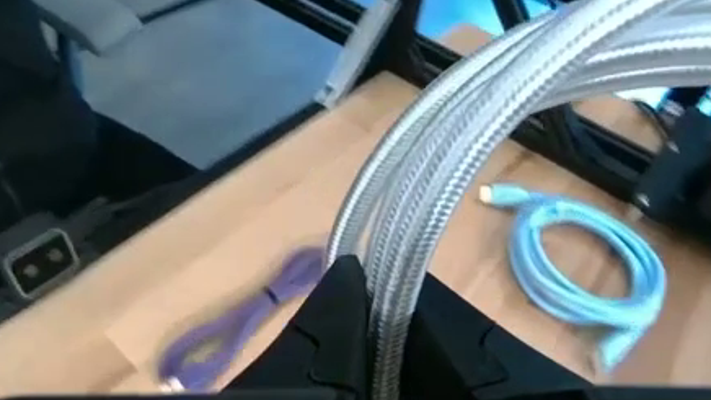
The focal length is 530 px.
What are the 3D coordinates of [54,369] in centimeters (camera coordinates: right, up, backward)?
(-20.0, -11.3, -34.3)

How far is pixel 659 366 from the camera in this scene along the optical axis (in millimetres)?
414

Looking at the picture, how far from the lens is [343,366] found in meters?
0.063

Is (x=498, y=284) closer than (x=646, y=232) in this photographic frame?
Yes

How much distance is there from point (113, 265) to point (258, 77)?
5.542 feet

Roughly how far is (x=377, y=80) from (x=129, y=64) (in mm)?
1646

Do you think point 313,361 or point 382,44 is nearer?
point 313,361

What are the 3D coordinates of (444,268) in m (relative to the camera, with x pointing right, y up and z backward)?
(0.074, -0.057, -0.448)

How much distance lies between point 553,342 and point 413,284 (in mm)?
373

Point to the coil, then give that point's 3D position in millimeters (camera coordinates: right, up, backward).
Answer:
[380, 299], at (4, -16, -86)

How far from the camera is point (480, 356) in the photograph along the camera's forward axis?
66 millimetres

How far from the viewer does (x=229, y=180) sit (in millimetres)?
479

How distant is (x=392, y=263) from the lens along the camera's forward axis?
8.6cm

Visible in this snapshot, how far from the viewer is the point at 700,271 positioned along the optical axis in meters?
0.485

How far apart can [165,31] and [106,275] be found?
1.983 m

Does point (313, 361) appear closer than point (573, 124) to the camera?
Yes

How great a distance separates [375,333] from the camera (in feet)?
0.284

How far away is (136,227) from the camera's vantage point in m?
0.425
